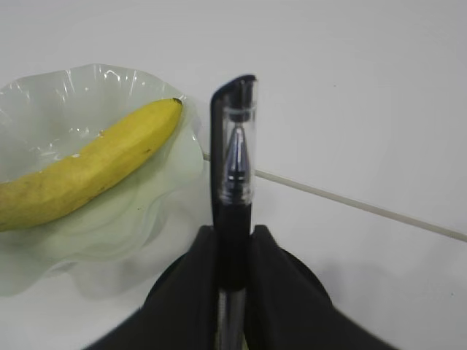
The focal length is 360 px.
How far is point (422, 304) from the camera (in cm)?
24.8
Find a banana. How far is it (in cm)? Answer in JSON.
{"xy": [41, 197], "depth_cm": 27.8}
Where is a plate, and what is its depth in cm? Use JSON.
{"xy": [52, 112], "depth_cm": 34.6}
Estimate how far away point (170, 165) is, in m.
0.310
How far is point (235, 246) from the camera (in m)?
0.112
